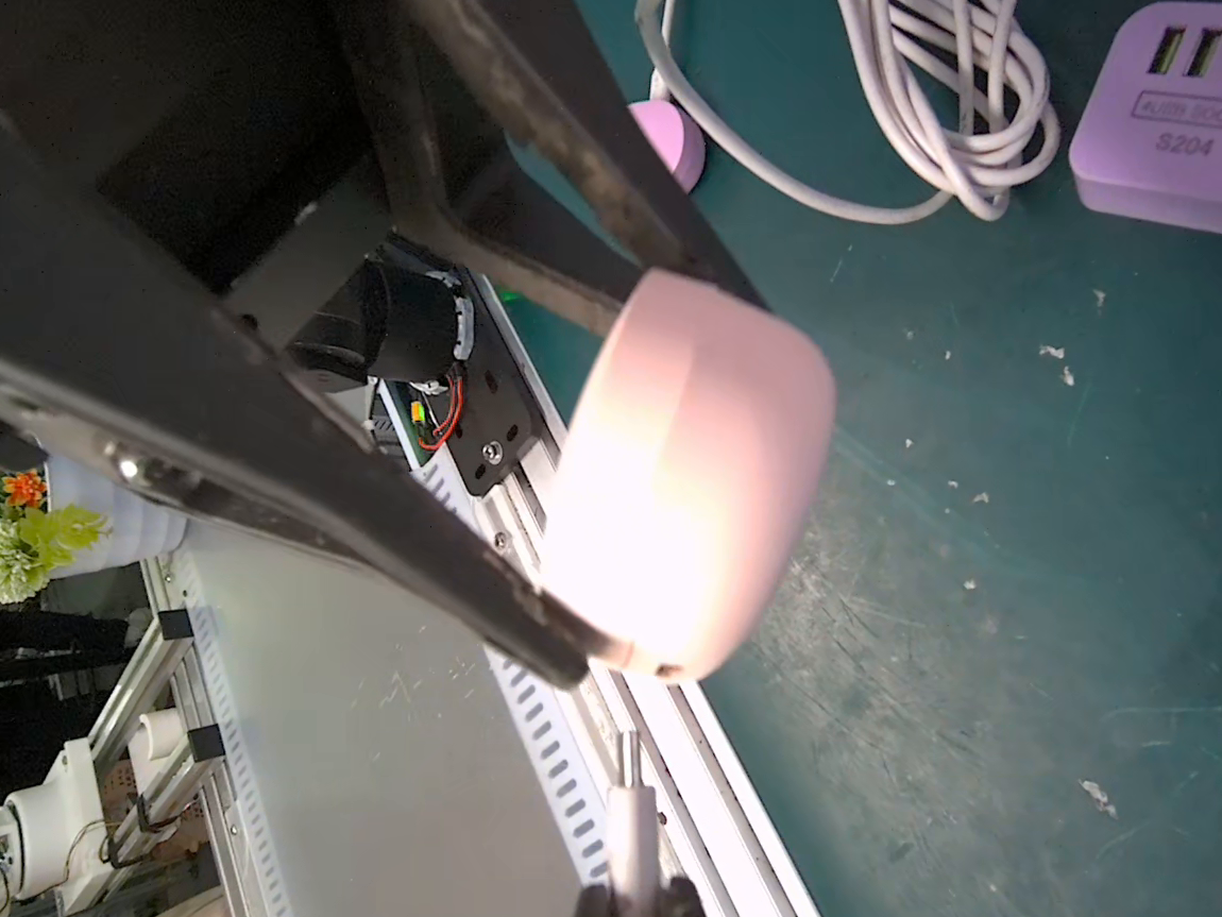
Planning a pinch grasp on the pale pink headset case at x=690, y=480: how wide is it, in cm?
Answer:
2.6 centimeters
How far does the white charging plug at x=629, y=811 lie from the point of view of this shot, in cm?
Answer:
9.4 centimeters
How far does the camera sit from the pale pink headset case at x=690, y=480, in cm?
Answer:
7.0 centimeters
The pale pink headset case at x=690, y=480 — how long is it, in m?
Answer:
0.040 meters
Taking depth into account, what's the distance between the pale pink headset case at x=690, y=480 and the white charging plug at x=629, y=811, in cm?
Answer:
4.6 centimeters
